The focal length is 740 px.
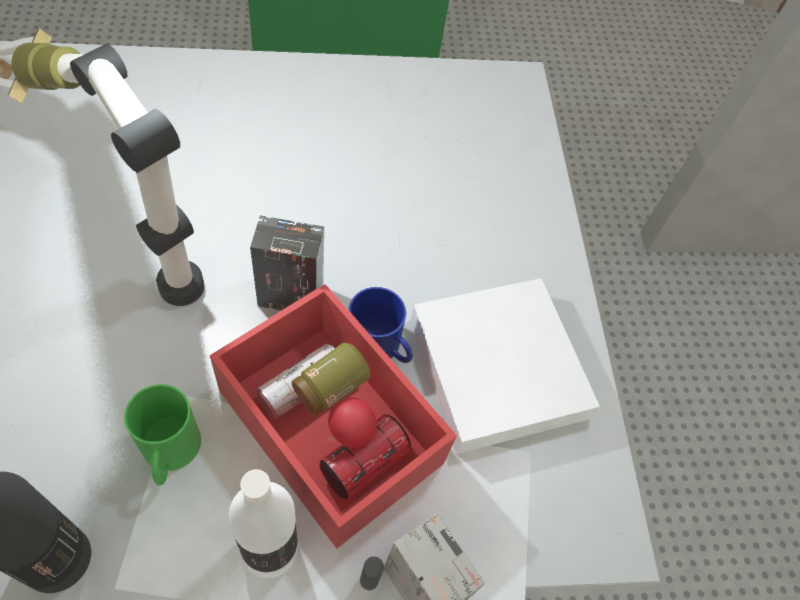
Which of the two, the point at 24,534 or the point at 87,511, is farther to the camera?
the point at 87,511

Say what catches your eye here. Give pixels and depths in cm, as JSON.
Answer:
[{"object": "cylinder", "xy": [371, 573], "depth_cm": 92.8}, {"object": "mug", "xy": [160, 423], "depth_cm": 108.9}]

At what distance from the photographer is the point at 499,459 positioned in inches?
43.96

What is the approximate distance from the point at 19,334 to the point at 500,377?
74.7cm

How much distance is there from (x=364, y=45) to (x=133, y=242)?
4.929 ft

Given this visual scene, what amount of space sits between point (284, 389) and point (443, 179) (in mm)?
537

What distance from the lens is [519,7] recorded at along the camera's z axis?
3073 millimetres

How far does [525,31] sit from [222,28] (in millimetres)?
1204

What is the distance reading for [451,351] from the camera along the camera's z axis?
1.15 meters

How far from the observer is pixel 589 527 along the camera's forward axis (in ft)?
3.53

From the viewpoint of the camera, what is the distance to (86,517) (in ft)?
3.33

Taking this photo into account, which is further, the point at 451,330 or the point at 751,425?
the point at 751,425

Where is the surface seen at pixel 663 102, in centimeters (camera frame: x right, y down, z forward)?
(102.3, -76.6, 286.2)

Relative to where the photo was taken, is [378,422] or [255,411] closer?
[255,411]

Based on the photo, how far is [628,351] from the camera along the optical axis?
226.8 centimetres

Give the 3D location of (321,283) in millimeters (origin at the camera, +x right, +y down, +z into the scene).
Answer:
(-128, -27, 1204)

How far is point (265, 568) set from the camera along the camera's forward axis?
94.2cm

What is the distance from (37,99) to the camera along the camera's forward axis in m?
1.39
